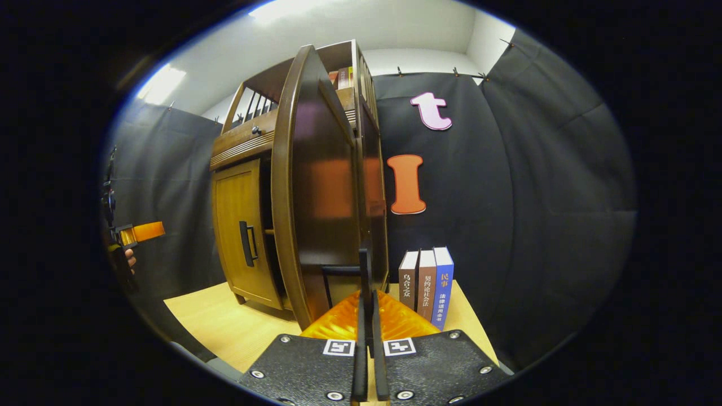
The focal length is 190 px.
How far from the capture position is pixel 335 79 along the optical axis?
1.821 ft

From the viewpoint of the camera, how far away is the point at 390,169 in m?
0.88

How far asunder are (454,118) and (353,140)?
31.30 inches

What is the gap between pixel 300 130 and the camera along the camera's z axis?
0.11m

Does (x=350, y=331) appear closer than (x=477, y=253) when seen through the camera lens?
Yes

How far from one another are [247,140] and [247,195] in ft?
0.66

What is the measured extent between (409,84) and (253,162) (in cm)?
102.2

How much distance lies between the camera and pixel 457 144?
79.7cm

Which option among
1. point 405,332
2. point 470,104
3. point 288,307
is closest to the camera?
point 405,332

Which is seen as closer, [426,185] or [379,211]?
[379,211]

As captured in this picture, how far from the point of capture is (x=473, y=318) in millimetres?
414

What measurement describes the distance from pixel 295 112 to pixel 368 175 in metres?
0.34

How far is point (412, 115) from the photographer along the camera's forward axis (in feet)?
2.80

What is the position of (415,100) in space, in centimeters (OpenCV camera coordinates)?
(30.3, -69.9, 84.4)

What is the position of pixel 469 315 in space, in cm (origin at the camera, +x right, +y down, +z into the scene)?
(36.8, 42.5, 43.9)

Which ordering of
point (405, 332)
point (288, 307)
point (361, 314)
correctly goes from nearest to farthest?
point (405, 332) < point (361, 314) < point (288, 307)

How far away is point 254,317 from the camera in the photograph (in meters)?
0.48

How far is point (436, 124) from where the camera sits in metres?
0.82

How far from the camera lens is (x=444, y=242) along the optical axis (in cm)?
83.1

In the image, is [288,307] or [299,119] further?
[288,307]

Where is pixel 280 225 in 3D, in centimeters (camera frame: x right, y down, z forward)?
(-4.6, 1.2, 9.3)

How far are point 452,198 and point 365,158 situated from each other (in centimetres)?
60.4

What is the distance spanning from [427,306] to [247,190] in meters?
0.63
